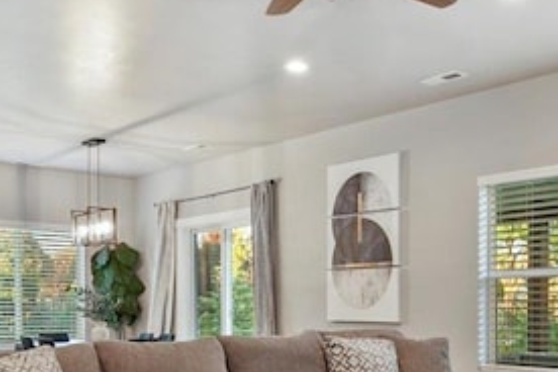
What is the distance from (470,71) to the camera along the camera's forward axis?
5.32 m

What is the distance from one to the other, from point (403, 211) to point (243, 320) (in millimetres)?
2665

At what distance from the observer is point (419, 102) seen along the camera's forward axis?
616 centimetres

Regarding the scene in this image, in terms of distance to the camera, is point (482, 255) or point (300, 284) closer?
point (482, 255)

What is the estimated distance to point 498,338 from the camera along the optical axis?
5.56 m

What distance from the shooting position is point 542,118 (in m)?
5.33

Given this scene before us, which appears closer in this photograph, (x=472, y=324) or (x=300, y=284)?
(x=472, y=324)

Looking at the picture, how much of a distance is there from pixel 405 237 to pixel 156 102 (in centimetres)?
221

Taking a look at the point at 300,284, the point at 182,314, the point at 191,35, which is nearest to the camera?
the point at 191,35

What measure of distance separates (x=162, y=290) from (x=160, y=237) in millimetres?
604

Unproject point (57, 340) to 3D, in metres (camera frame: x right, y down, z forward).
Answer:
(-2.26, 1.61, 8.33)

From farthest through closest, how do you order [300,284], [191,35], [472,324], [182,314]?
1. [182,314]
2. [300,284]
3. [472,324]
4. [191,35]

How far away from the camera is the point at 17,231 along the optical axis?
9031 mm

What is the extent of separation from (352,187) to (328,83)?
1.34 m

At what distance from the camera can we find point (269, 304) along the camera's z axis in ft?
24.7

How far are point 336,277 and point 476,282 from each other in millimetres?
1527

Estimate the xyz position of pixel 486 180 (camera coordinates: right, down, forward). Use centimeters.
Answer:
(153, -4, 567)

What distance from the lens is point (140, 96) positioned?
615 centimetres

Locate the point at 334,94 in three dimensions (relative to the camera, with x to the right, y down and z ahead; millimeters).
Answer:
(428, -681, 5984)

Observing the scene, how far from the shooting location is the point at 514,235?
5.51 meters

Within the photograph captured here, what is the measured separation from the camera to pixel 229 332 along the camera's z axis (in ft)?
27.7

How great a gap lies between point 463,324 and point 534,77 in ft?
6.12

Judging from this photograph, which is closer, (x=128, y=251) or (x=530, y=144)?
(x=530, y=144)
